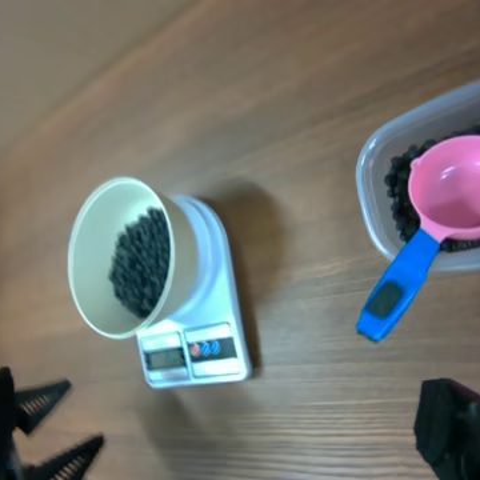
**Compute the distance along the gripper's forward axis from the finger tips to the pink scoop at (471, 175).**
Approximately 24.5 cm.

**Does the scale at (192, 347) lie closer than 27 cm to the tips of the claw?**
No.

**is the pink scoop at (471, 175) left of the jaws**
No.

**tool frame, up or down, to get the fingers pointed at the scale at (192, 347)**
Down.

